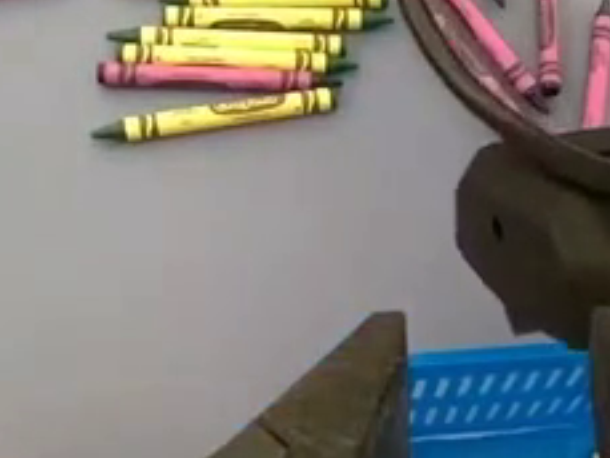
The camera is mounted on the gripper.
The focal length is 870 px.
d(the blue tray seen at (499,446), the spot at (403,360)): 21.5cm
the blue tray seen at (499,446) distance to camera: 29.2cm
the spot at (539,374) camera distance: 25.7cm
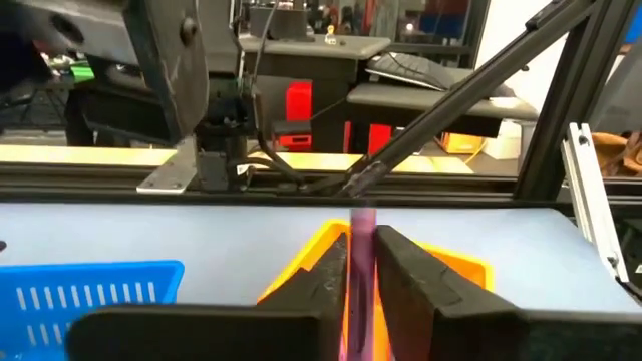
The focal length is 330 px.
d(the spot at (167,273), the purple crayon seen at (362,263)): 13.8cm
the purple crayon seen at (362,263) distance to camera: 10.2cm
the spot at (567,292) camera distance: 25.7cm
